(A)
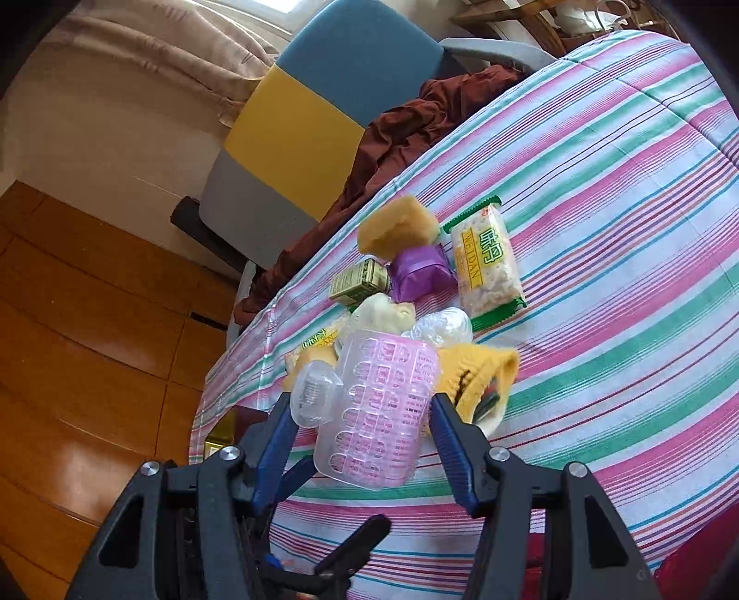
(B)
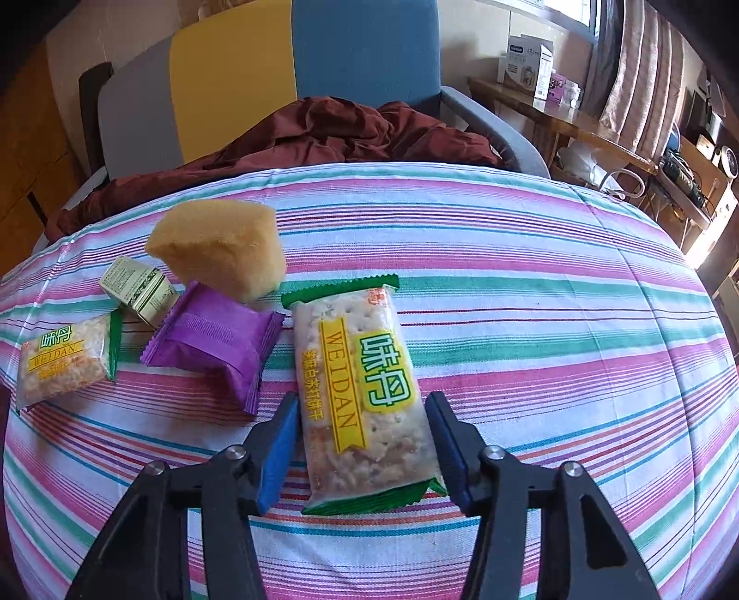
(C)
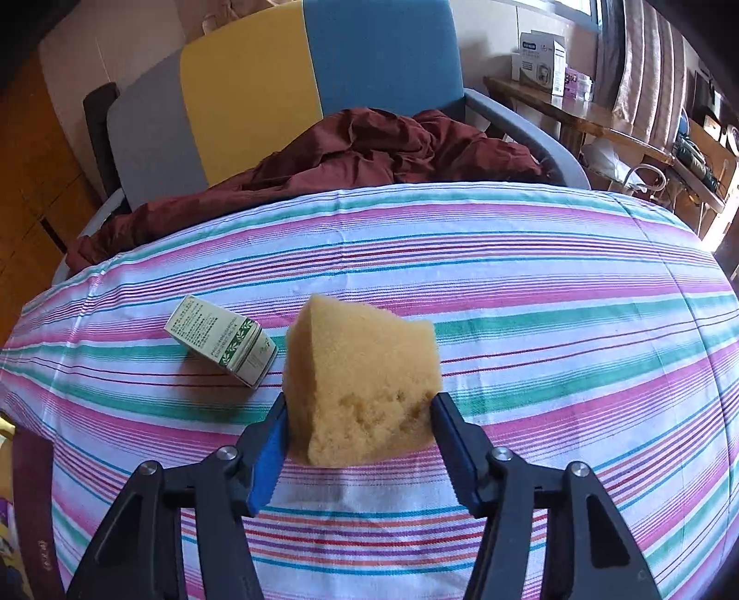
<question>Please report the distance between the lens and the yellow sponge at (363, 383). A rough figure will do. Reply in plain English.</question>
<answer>Judging by eye, the yellow sponge at (363, 383) is 97 millimeters from the camera.</answer>
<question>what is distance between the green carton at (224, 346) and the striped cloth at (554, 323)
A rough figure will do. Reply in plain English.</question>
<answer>The estimated distance from the striped cloth at (554, 323) to the green carton at (224, 346) is 196 millimeters.</answer>
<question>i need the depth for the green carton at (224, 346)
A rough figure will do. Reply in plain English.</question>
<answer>Looking through the camera, the green carton at (224, 346) is about 137 millimeters away.</answer>
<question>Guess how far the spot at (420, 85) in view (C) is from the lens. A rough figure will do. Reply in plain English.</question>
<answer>The spot at (420, 85) in view (C) appears at a camera distance of 514 millimeters.</answer>
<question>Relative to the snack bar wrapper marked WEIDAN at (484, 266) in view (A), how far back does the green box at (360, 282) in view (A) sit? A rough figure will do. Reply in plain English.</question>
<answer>Along the optical axis, the green box at (360, 282) in view (A) is offset behind the snack bar wrapper marked WEIDAN at (484, 266) in view (A) by 103 millimeters.</answer>
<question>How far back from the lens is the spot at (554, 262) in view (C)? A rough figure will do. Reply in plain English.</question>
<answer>The spot at (554, 262) in view (C) has a depth from the camera of 176 millimeters.</answer>
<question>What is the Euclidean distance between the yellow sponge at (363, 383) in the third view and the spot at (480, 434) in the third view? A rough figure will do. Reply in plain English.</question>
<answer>distance from the yellow sponge at (363, 383) in the third view to the spot at (480, 434) in the third view is roughly 44 millimeters</answer>
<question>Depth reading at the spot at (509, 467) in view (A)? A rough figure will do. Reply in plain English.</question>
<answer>In camera coordinates, the spot at (509, 467) in view (A) has a depth of 66 millimeters.</answer>
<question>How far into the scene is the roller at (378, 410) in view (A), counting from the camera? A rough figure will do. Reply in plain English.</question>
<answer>Along the camera's viewing axis, the roller at (378, 410) in view (A) is 107 millimeters out.</answer>
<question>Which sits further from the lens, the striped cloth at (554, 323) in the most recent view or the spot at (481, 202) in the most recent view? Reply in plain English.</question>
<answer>Out of the spot at (481, 202) in the most recent view and the striped cloth at (554, 323) in the most recent view, the one further from the camera is the spot at (481, 202) in the most recent view.</answer>
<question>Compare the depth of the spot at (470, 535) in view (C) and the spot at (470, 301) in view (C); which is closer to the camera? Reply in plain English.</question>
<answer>Between the spot at (470, 535) in view (C) and the spot at (470, 301) in view (C), the lens is nearest to the spot at (470, 535) in view (C).</answer>
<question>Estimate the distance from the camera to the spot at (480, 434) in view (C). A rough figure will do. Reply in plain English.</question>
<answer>The estimated depth of the spot at (480, 434) in view (C) from the camera is 81 millimeters.</answer>
